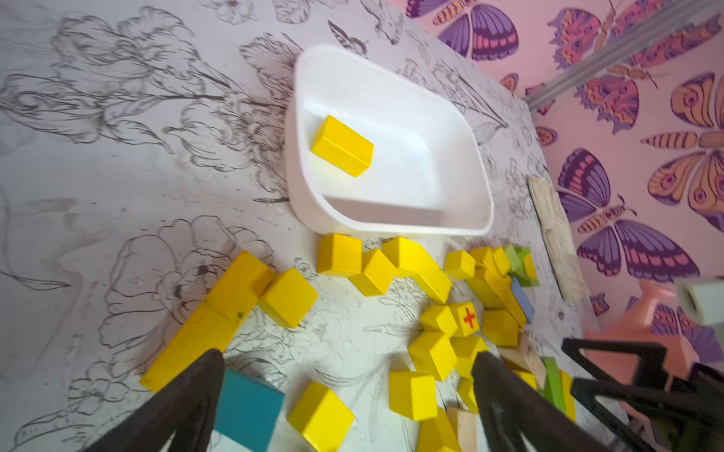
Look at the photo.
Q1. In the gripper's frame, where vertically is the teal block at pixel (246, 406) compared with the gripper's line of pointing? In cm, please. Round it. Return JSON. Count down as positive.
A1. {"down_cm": 7}

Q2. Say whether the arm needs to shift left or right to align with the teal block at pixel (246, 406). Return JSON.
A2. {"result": "left"}

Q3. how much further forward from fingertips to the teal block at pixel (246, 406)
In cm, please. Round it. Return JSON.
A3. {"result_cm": 3}

